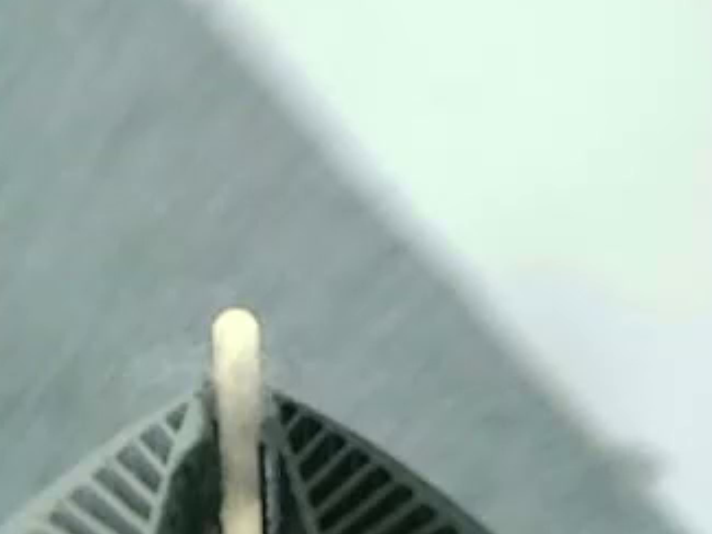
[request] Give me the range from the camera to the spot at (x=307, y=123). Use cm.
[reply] 43.1 centimeters.
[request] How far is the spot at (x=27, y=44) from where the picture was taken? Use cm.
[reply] 36.2 centimeters.
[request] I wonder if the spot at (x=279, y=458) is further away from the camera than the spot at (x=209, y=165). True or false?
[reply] False.
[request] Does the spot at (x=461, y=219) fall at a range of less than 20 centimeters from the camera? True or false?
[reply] False.
